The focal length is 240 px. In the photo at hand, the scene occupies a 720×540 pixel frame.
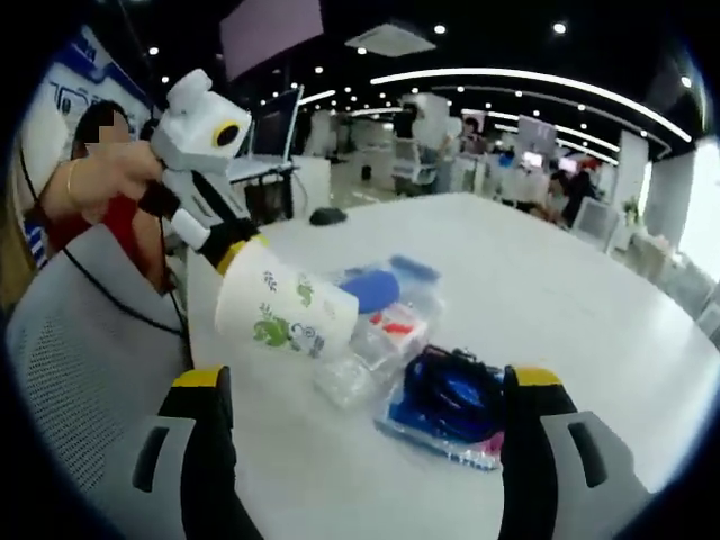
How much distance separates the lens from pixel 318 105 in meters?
4.263

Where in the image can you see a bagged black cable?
[453, 393]

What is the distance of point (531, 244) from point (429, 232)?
31.9 cm

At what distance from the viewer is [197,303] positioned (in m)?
0.303

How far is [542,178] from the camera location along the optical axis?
70.10 inches

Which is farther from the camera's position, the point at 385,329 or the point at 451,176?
the point at 451,176

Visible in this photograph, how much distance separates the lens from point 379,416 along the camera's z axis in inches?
7.41

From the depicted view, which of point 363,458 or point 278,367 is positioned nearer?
point 363,458

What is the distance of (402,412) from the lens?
0.182 metres

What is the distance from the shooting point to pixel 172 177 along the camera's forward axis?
130 millimetres

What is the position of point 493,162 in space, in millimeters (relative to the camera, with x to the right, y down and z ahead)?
(1955, -1576, 3024)

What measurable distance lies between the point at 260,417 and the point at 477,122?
3707 millimetres

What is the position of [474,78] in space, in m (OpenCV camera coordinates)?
(2.159, -3.718, 3.263)

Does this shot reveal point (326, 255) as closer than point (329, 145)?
Yes

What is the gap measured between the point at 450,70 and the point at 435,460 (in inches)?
193.83

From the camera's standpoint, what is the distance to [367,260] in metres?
0.440

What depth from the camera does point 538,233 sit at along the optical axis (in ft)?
2.158

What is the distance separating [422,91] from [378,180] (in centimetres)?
234.2
